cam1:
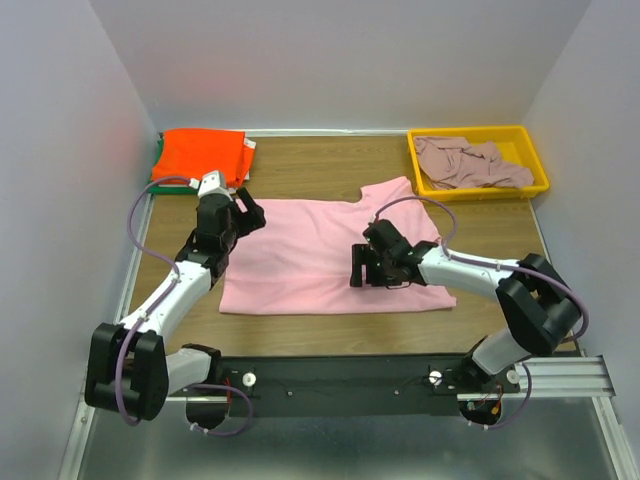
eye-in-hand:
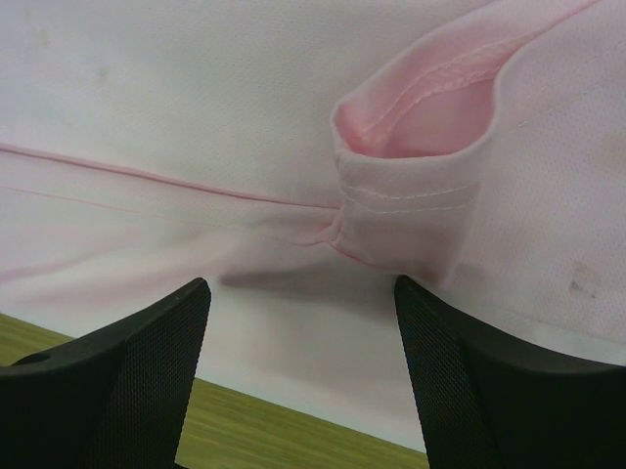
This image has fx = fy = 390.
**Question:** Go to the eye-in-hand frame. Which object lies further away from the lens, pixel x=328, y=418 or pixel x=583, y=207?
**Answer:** pixel x=328, y=418

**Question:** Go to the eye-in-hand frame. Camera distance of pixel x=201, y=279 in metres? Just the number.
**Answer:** 0.145

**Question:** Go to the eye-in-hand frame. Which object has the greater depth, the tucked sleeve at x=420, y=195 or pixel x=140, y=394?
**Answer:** tucked sleeve at x=420, y=195

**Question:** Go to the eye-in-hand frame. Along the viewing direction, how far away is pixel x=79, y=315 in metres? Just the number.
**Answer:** 0.208

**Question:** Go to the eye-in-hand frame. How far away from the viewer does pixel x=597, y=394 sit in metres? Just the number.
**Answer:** 0.046

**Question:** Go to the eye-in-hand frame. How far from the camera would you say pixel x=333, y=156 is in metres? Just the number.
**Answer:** 0.134

